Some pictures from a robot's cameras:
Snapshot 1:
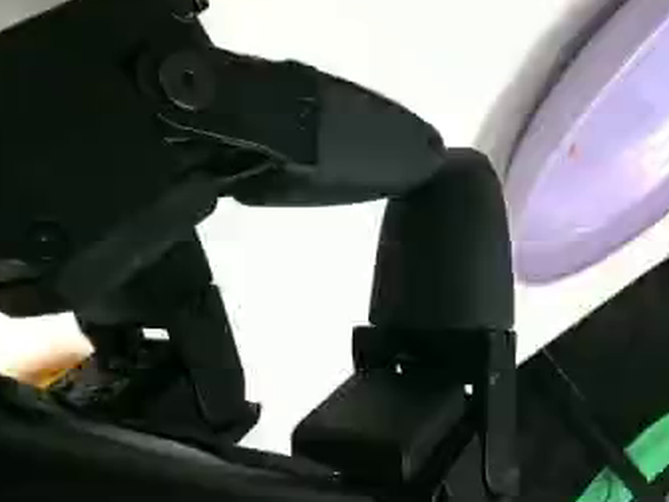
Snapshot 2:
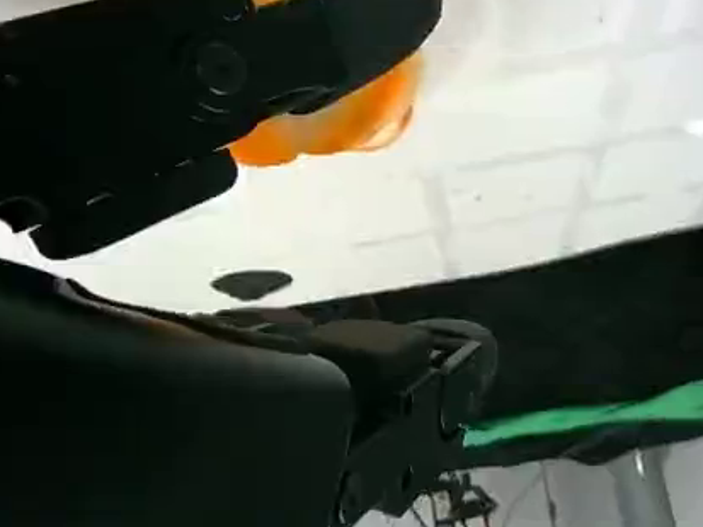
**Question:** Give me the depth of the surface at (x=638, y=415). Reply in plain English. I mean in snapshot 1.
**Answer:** Estimated at 87.9 centimeters.

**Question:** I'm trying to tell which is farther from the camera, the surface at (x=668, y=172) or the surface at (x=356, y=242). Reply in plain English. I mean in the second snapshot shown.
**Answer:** It's the surface at (x=356, y=242).

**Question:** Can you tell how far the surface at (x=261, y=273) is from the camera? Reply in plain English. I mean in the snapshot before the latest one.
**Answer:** That's 27.1 centimeters.

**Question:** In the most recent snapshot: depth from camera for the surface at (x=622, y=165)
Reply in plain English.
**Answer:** Close to 36.4 centimeters.

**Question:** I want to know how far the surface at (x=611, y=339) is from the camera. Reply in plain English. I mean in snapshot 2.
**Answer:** It's 81.3 centimeters away.

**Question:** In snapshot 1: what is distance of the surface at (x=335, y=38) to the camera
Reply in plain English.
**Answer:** It's about 20.5 centimeters away.

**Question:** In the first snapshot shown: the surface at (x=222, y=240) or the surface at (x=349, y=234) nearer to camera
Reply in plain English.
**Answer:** That's the surface at (x=222, y=240).

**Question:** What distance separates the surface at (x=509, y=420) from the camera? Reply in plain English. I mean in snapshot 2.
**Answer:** Somewhere near 87.3 centimeters.

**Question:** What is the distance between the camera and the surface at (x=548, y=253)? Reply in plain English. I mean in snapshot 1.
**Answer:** 38.1 centimeters from the camera.

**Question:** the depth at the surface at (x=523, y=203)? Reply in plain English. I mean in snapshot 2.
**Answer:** It's 40.5 centimeters away.

